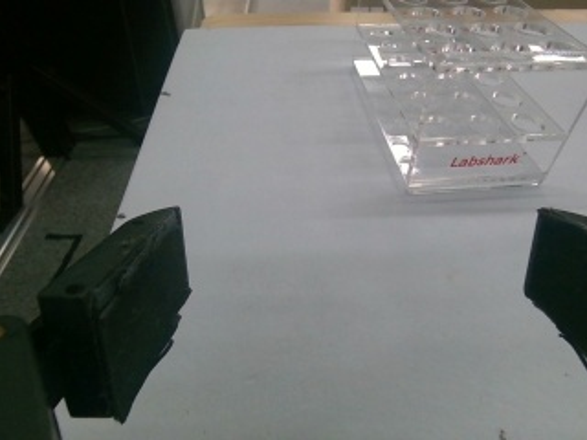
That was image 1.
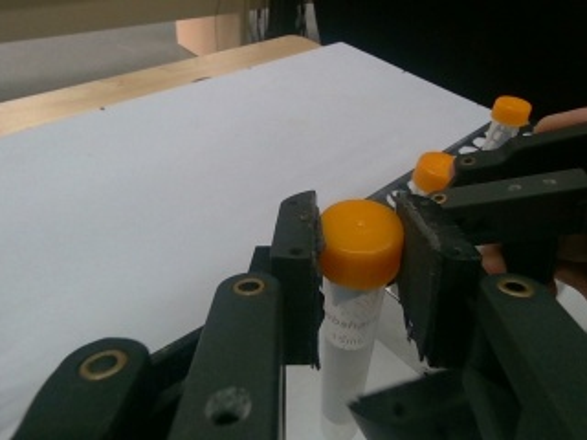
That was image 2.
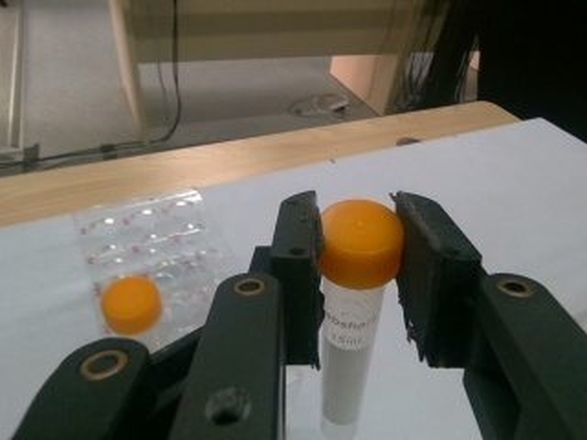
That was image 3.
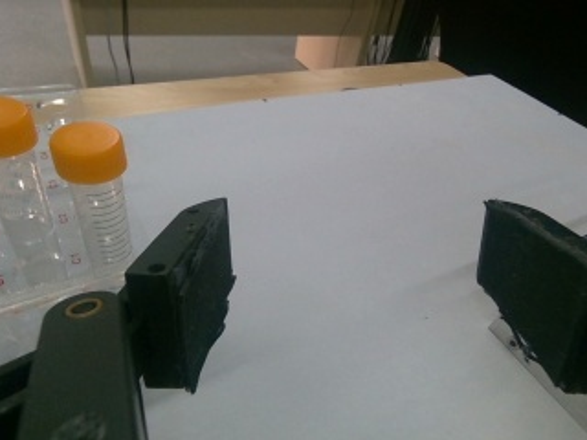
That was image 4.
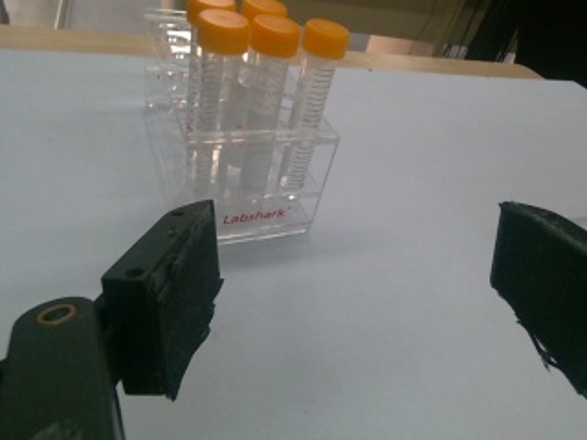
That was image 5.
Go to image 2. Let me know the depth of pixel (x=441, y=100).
Approximately 52.4 centimeters
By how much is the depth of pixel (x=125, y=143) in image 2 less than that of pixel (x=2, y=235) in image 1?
71.5 centimeters
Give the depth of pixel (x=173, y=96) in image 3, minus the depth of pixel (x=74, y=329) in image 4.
161.7 centimeters
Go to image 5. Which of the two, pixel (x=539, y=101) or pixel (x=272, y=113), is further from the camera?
Pixel (x=539, y=101)
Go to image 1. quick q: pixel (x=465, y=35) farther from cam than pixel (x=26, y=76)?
No
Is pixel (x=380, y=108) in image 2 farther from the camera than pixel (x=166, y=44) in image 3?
No
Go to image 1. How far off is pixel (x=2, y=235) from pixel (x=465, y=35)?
Approximately 125.5 centimeters
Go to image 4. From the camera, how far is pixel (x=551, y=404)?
Approximately 21.2 centimeters
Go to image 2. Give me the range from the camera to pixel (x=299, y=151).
Approximately 40.4 centimeters
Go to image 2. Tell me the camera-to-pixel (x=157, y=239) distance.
Approximately 30.0 centimeters
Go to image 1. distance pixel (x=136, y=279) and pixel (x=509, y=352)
Approximately 13.9 centimeters
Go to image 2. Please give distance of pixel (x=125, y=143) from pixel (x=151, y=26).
Approximately 236.3 centimeters
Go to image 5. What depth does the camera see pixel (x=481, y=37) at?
Approximately 145.2 centimeters
